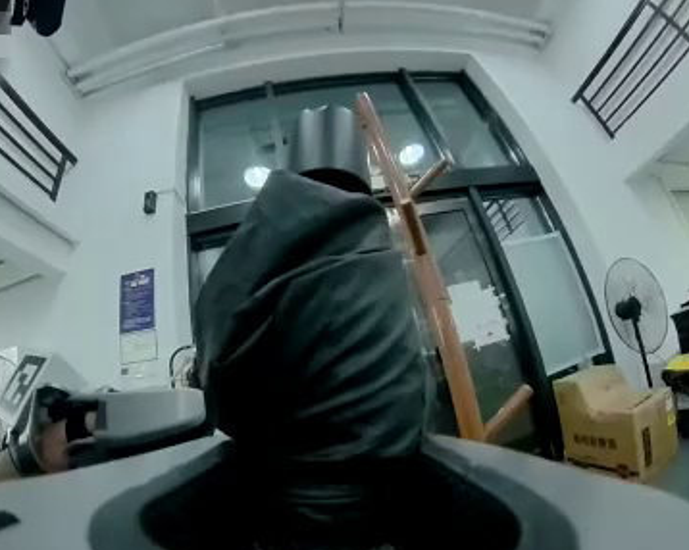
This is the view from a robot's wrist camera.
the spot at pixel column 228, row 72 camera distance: 2678 millimeters
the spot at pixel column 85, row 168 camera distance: 2132 millimeters
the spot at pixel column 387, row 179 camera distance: 507 millimeters
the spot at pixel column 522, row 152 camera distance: 2855 millimeters
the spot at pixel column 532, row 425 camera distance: 1928 millimeters
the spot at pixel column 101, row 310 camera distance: 1685 millimeters
